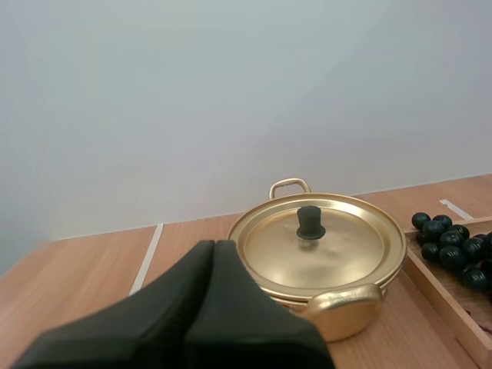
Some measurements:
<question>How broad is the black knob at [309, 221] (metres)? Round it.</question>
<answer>It measures about 0.02 m.</answer>
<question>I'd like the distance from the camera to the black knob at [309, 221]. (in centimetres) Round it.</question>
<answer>About 28 cm.</answer>
